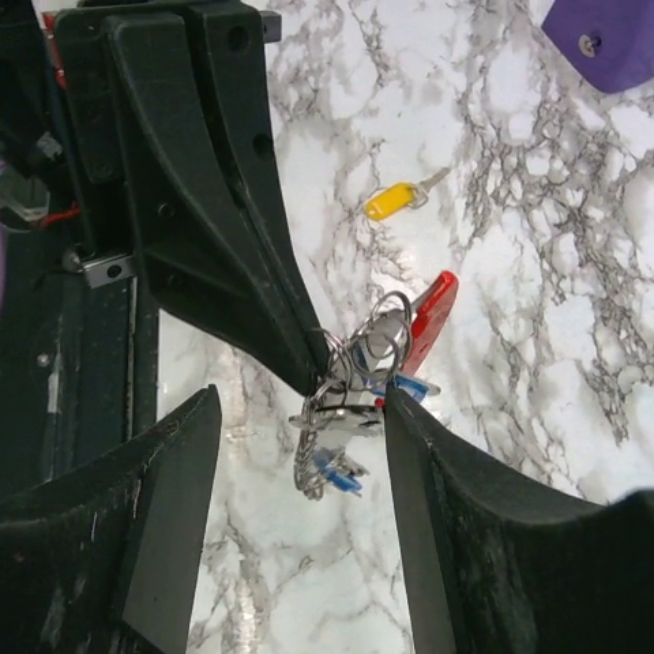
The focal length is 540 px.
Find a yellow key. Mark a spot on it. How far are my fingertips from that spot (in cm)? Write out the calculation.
Where the fingertips would meet: pixel (301, 400), depth ~ 14.9 cm
Yellow key: pixel (391, 200), depth ~ 49.1 cm
Forward = object depth - fingertip depth = 49.1 - 14.9 = 34.2 cm
Right of the fingertips ~ 6.8 cm
Down from the fingertips ~ -13.8 cm
Straight-line distance = sqrt(forward**2 + right**2 + down**2) = sqrt(34.2**2 + 6.8**2 + (-13.8)**2) = 37.5 cm
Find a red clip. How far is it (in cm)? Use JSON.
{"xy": [433, 305], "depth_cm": 19.7}
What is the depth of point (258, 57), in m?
0.171
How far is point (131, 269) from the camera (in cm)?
21.0
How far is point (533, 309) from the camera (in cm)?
45.3
